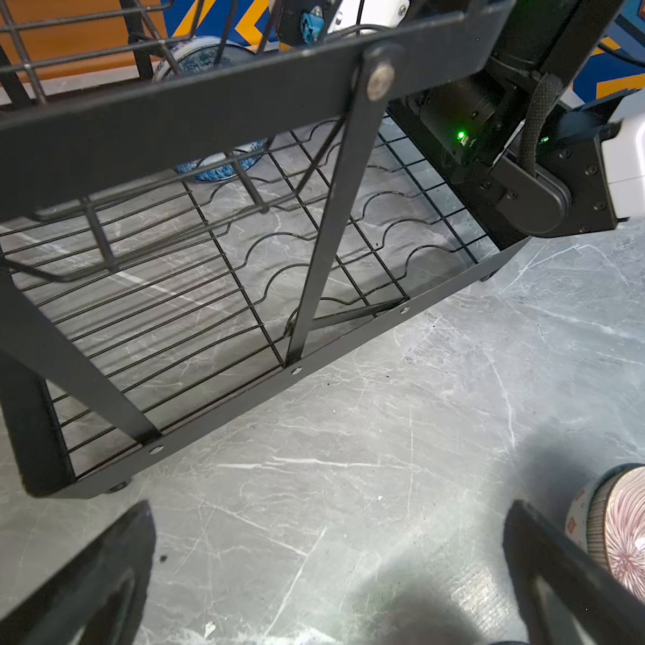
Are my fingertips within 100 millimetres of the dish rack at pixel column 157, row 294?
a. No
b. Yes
a
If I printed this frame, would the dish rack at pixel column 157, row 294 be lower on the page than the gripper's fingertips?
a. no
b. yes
a
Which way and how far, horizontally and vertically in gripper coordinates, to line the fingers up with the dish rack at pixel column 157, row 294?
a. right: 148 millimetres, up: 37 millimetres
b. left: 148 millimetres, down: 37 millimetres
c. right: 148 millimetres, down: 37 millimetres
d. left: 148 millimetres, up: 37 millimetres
b
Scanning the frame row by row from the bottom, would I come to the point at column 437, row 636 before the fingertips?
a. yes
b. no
a
